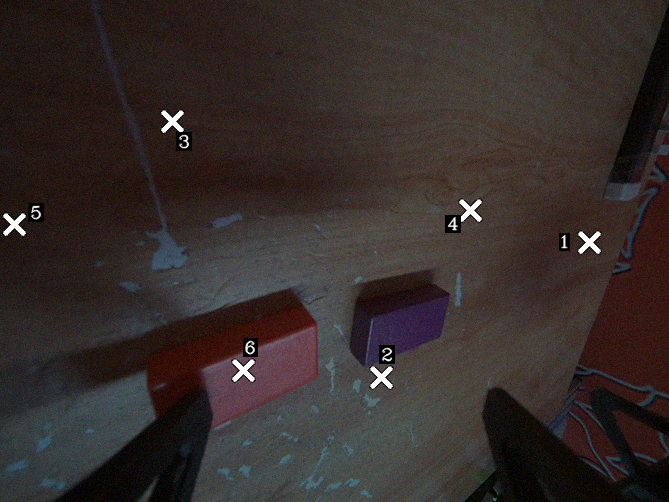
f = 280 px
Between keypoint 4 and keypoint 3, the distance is 160 mm.
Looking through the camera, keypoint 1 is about 307 mm away.
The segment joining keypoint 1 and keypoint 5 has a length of 436 mm.
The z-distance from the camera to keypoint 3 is 83 mm.
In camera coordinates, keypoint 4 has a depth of 172 mm.
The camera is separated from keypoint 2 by 178 mm.
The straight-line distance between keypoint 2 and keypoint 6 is 103 mm.
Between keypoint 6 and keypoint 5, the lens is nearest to keypoint 5.
